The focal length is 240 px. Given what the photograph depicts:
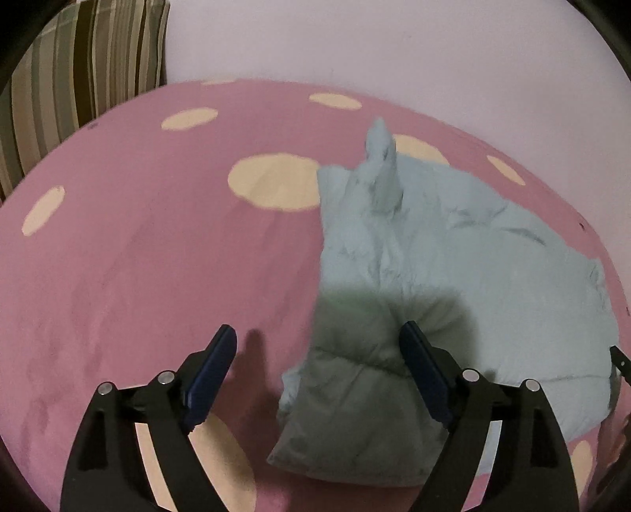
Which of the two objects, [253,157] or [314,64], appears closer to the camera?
[253,157]

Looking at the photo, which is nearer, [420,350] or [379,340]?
[420,350]

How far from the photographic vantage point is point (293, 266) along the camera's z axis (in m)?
0.161

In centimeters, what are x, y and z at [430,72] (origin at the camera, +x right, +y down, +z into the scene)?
(26.5, -45.2, 38.8)

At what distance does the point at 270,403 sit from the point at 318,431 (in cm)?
3.1

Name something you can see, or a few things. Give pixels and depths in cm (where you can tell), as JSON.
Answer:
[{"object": "jacket", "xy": [453, 252], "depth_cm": 16.2}, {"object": "striped cushion", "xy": [74, 75]}, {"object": "pale wall", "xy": [394, 47]}, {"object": "pink sheet", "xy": [137, 256], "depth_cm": 14.5}]

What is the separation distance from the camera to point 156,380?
0.064m

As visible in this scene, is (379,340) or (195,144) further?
(195,144)

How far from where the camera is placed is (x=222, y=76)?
0.512 metres

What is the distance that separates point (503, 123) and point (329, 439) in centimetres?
71.0

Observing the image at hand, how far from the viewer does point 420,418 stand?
94 mm

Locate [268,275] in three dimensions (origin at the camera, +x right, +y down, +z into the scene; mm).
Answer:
(-32, 8, 154)

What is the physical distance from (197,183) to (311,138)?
155mm

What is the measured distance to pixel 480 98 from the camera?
0.382 m

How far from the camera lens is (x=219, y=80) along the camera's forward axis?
18.78 inches

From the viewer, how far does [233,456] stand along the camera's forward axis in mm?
84

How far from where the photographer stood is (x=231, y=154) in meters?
0.237

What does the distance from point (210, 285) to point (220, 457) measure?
0.103 meters
